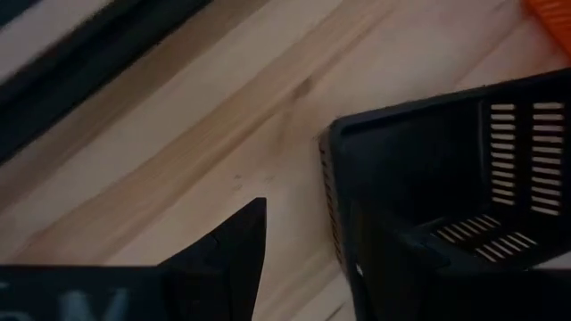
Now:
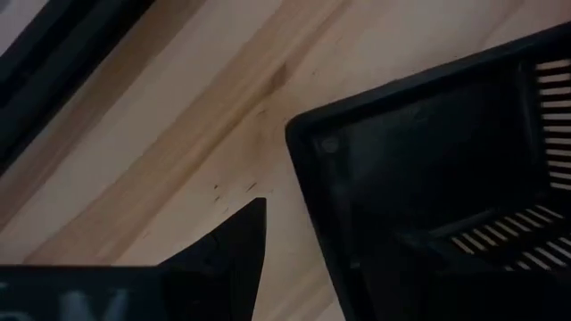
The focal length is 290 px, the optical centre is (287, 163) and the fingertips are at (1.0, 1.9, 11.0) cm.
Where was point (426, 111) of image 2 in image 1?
[412, 130]
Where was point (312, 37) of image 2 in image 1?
[334, 58]
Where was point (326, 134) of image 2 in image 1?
[345, 138]
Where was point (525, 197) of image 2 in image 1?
[472, 207]
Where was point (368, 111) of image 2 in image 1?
[373, 126]
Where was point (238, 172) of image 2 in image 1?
[260, 166]
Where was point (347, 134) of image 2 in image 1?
[352, 141]
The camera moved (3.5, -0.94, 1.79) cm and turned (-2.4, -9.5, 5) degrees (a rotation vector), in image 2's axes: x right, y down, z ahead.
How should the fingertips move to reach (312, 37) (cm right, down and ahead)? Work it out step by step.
In image 1: (334, 58)
Lens distortion: small
Corrected for the turn = (334, 58) rotated by (2.4, 9.5, -5) degrees = (376, 33)
Parallax in x = 376 - 312 = 64 px
Pixels from centre = 376 - 287 = 89 px
Depth = (focal length * move right - pixels from centre * move ahead) / parallax = (290 * 3.5 - 89 * 1.79) / 64 = (1015 - 159.31) / 64 = 855.69 / 64 = 13.4 cm
Right of the camera = (x - centre x) * depth / focal length = (312 - 287) * 13.4 / 290 = 1.2 cm
Down from the camera = (y - centre y) * depth / focal length = (37 - 163) * 13.4 / 290 = -5.8 cm
Offset = (right, down, depth) - fingertips = (1.2, -5.8, 13.4) - (1.0, 1.9, 11.0) = (0.2, -7.7, 2.4) cm
Would closing now pinch that exact spot? no
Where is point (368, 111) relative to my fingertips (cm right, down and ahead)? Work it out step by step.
In image 1: (373, 126)
Lens distortion: small
Corrected for the turn = (373, 126) rotated by (2.4, 9.5, -5) degrees = (425, 101)
Parallax in x = 425 - 368 = 57 px
Pixels from centre = 425 - 287 = 138 px
Depth = (focal length * move right - pixels from centre * move ahead) / parallax = (290 * 3.5 - 138 * 1.79) / 57 = (1015 - 247.02) / 57 = 767.98 / 57 = 13.5 cm
Right of the camera = (x - centre x) * depth / focal length = (368 - 287) * 13.5 / 290 = 3.8 cm
Down from the camera = (y - centre y) * depth / focal length = (111 - 163) * 13.5 / 290 = -2.4 cm
Offset = (right, down, depth) - fingertips = (3.8, -2.4, 13.5) - (1.0, 1.9, 11.0) = (2.8, -4.3, 2.5) cm
Would closing now pinch that exact spot? no
